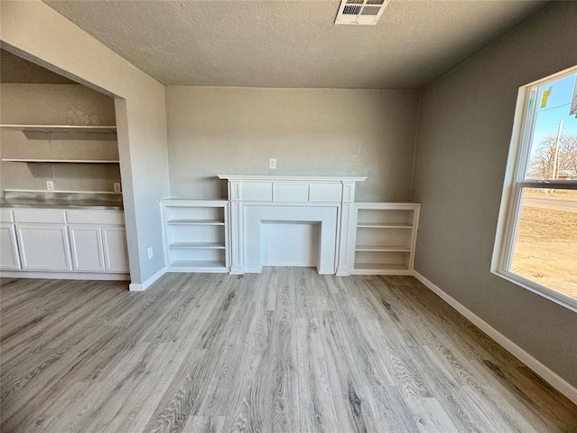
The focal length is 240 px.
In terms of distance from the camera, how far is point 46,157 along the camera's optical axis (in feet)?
9.71

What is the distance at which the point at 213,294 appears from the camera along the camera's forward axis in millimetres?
2652

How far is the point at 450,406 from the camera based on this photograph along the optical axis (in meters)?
1.35

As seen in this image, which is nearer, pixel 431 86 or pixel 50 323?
pixel 50 323

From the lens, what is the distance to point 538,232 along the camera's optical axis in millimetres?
1730

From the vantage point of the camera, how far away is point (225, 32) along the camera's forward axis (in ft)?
6.22

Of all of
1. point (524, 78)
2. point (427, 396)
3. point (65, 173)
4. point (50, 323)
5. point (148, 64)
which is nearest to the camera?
point (427, 396)

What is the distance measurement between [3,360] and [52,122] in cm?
264

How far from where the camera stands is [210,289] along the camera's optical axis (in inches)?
109

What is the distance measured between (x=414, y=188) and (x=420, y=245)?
79 centimetres

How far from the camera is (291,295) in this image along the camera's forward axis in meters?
2.64

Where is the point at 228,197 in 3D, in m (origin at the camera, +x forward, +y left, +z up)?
(3.13, 0.80, 0.25)

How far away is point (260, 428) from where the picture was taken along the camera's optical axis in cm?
122

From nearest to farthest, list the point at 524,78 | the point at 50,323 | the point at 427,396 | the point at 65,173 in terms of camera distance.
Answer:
the point at 427,396 → the point at 524,78 → the point at 50,323 → the point at 65,173

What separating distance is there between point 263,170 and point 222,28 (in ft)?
5.51

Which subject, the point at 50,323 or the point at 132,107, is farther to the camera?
the point at 132,107

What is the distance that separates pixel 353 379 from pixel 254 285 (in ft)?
5.25

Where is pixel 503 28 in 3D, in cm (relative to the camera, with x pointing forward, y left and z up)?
(178, -162, 141)

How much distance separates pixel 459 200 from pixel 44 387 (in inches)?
140

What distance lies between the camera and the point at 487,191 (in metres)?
2.05

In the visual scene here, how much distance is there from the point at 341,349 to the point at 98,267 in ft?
9.44

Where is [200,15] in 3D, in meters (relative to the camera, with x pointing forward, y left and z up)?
(1.69, 0.62, 1.43)
